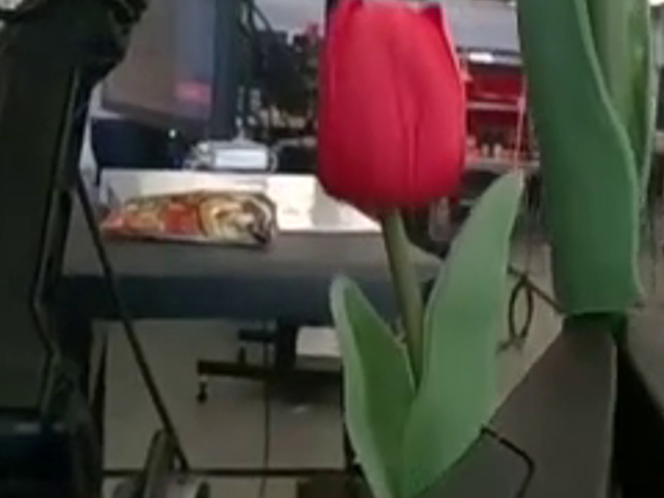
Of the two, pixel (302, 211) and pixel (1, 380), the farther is pixel (302, 211).
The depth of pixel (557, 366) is 3.4 inches.
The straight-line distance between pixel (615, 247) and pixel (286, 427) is 118.9 inches.
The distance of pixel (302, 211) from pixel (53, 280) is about 26.9 inches.
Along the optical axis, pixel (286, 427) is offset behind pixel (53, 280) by 99.9 inches.
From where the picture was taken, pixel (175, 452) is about 28.0 inches away.
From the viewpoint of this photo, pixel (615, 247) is 4.0 inches away.
